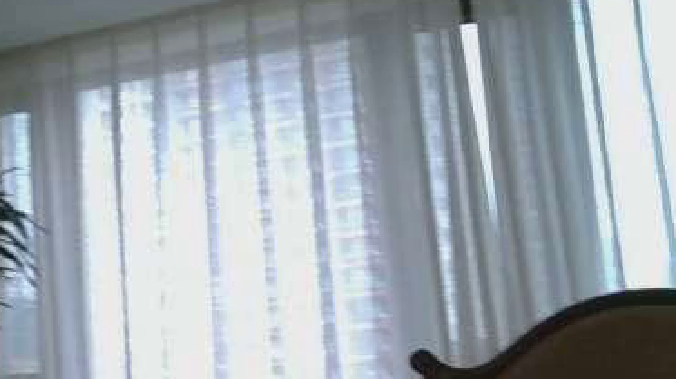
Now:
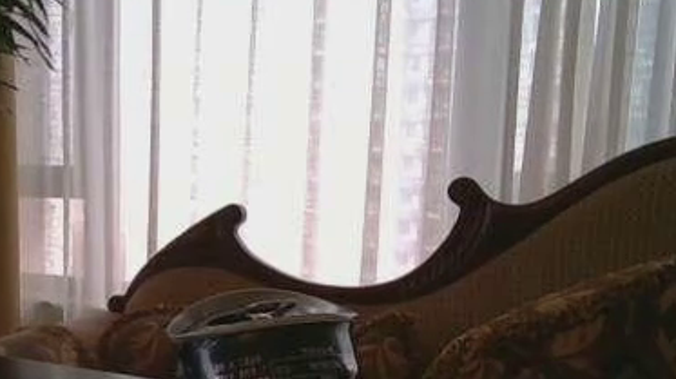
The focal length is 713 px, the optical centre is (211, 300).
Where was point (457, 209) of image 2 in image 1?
[420, 378]
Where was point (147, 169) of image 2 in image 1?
[122, 369]
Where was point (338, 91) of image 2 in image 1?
[290, 286]
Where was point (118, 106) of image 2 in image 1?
[90, 314]
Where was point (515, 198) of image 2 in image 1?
[464, 365]
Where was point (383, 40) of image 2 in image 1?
[323, 242]
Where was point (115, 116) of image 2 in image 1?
[87, 324]
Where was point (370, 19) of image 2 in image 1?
[310, 225]
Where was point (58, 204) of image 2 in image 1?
out of view
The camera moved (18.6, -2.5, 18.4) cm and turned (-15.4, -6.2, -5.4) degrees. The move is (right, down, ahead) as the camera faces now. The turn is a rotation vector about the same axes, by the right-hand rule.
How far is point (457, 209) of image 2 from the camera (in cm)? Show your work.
Same point in image 1: (420, 378)
Lens distortion: small
With the camera's turn undone = (420, 378) rotated by (15.4, 6.2, 5.4) degrees = (508, 209)
Disparity in x = 508 - 457 = 51 px
Pixels from centre = 508 - 211 = 297 px
Depth = (focal length * move right - pixels from centre * move ahead) / disparity = (713 * 18.6 - 297 * 18.4) / 51 = (13261.8 - 5464.8) / 51 = 7797 / 51 = 152.9 cm
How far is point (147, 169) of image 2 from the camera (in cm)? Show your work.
Same point in image 1: (122, 369)
Lens distortion: small
With the camera's turn undone = (122, 369) rotated by (15.4, 6.2, 5.4) degrees = (202, 171)
Disparity in x = 202 - 147 = 55 px
Pixels from centre = 202 - 211 = -9 px
Depth = (focal length * move right - pixels from centre * move ahead) / disparity = (713 * 18.6 - (-9) * 18.4) / 55 = (13261.8 - (-165.6)) / 55 = 13427.4 / 55 = 244.1 cm
